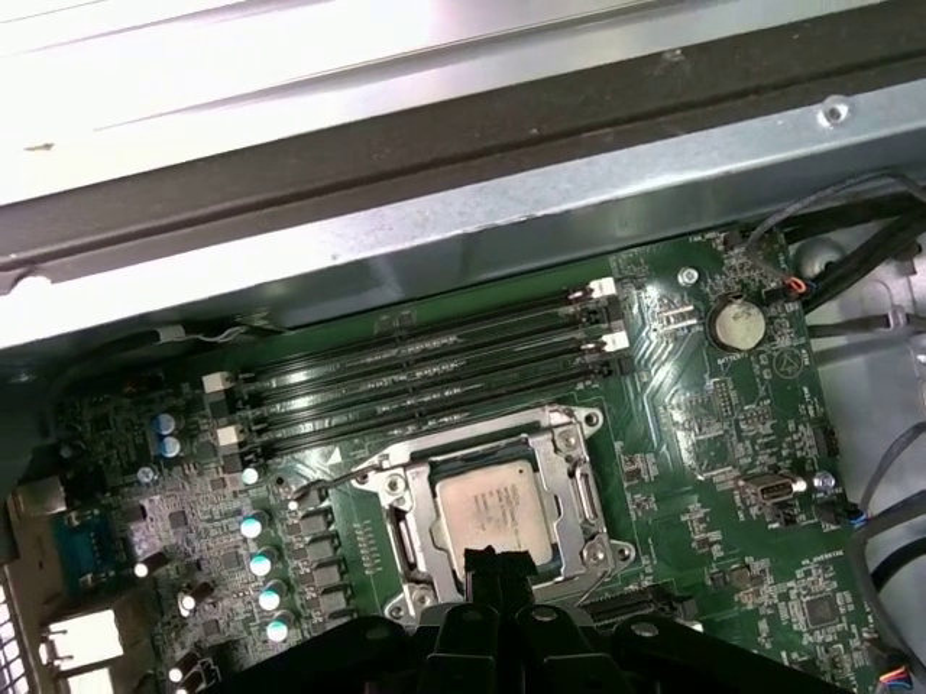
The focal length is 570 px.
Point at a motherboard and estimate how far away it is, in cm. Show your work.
Pixel: (612, 415)
Edges: (146, 605), (836, 450)
Apparent size = sqrt((836 - 146)^2 + (605 - 450)^2) = 707 px
Physical size: about 27.9 cm
Distance = focal length * physical size / apparent size = 570 * 27.9 / 707 = 22.5 cm
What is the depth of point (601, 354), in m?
0.224
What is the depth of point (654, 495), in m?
0.230
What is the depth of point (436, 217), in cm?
7.9
